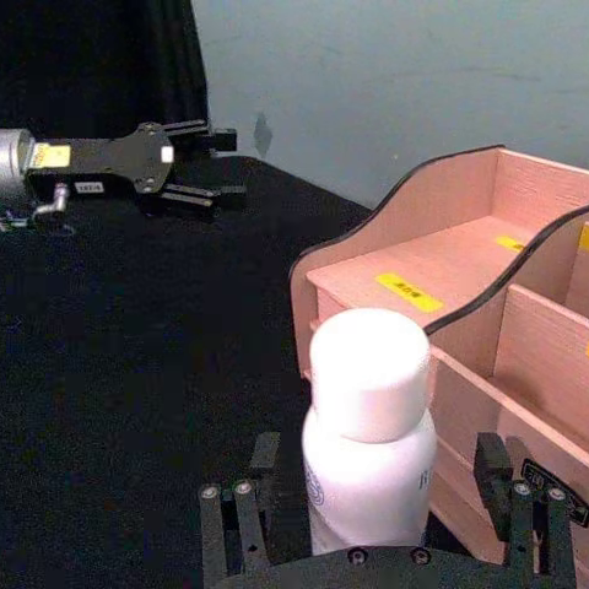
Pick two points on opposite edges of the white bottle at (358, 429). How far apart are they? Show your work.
True size ≈ 4.1 cm
Opposite edges: (303, 434), (432, 424)
Apparent size = √((432 − 303)² + (434 − 424)²) = 129 px
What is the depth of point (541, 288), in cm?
27.0
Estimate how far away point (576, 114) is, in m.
0.39
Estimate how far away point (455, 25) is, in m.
0.45
